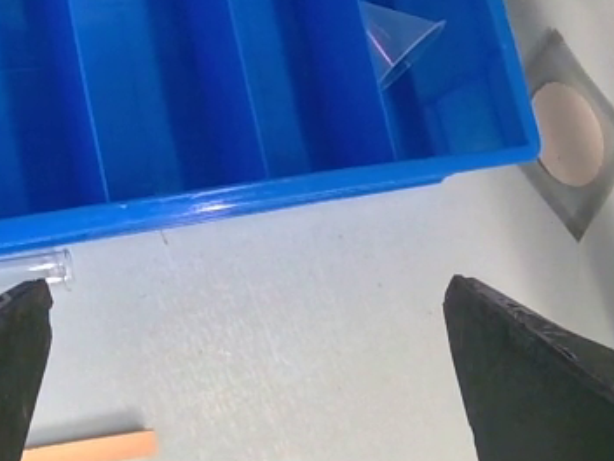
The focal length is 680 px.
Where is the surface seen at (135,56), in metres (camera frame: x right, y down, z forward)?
(-0.098, -0.099, 0.380)

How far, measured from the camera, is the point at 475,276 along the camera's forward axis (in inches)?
19.13

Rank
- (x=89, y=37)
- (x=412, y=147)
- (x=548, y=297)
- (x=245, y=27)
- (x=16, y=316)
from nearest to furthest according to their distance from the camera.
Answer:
(x=16, y=316), (x=89, y=37), (x=245, y=27), (x=412, y=147), (x=548, y=297)

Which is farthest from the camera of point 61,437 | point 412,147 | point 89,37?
point 412,147

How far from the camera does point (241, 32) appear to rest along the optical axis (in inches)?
16.33

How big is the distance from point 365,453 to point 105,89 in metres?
0.262

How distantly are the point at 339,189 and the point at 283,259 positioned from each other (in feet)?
0.260

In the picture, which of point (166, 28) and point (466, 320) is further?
point (166, 28)

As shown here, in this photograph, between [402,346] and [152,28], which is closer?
[152,28]

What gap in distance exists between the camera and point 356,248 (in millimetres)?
439

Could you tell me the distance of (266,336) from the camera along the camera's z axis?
39.8cm

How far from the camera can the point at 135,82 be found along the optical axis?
377mm

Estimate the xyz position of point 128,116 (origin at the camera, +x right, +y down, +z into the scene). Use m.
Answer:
(-0.100, -0.064, 0.372)

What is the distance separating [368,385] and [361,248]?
8.4cm

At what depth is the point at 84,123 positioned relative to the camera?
0.316m

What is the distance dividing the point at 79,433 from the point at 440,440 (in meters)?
0.230

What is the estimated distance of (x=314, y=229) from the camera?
0.426 m

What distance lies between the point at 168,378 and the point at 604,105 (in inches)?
17.04

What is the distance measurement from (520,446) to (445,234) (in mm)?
373

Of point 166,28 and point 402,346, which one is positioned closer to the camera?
point 166,28

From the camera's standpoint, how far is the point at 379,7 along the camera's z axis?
43.5cm

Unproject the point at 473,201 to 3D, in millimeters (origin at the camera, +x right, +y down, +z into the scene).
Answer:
(118, -21, 497)

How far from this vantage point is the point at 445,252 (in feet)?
1.562
